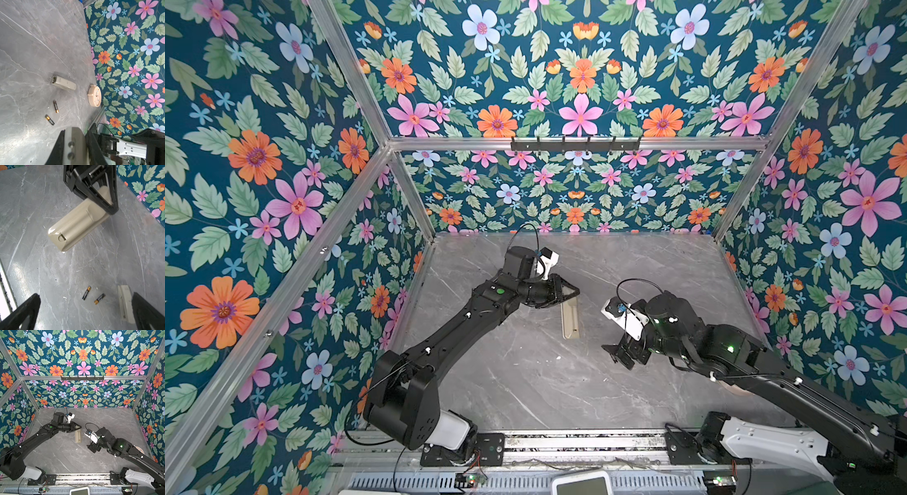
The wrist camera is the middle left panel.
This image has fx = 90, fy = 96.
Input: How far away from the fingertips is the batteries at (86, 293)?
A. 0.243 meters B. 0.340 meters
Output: A.
